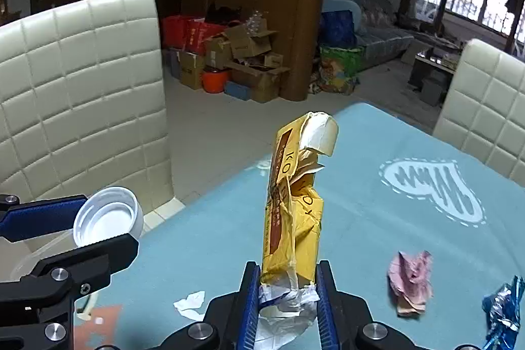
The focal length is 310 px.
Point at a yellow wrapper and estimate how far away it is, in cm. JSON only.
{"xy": [294, 206], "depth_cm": 11.2}
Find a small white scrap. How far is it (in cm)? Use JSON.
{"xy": [187, 307], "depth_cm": 23.2}
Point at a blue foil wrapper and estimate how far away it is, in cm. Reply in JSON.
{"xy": [502, 307], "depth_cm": 23.6}
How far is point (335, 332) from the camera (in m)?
0.081
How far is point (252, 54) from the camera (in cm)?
202.8
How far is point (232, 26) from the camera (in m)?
2.020
